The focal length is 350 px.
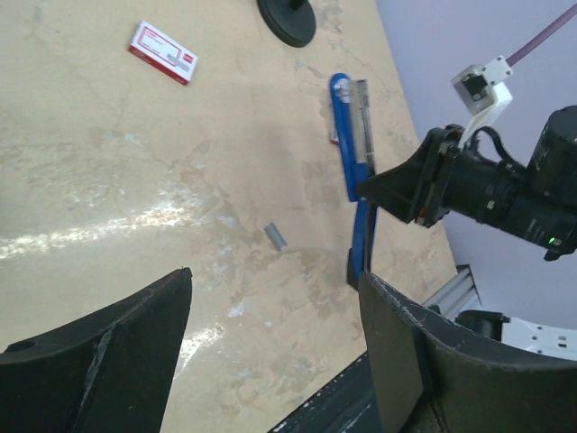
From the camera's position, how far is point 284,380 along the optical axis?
0.418 m

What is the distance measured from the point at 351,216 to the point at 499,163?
26.7 centimetres

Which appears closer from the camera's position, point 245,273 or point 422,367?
point 422,367

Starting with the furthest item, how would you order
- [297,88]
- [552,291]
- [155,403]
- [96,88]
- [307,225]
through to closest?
[552,291] > [297,88] > [307,225] > [96,88] > [155,403]

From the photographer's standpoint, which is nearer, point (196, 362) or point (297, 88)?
point (196, 362)

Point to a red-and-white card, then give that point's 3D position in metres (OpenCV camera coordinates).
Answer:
(163,53), at (-0.144, -0.183, 0.385)

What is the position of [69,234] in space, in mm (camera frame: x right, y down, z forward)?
(-194, 13, 301)

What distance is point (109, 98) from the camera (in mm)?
347

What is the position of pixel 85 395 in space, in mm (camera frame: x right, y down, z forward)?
(-42, 36, 71)

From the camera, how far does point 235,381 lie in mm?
377

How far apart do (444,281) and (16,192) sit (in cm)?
71.4

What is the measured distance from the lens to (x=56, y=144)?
30.8 centimetres

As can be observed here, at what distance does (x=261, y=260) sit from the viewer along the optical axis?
1.415 ft

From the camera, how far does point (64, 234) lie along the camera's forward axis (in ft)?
0.980

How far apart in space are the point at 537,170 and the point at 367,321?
228 mm

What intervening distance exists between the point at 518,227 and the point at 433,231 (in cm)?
44.4

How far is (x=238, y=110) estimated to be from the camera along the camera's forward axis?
454mm

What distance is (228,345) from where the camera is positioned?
1.244 feet

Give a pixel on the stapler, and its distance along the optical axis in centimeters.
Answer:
[346, 135], 40.3 centimeters
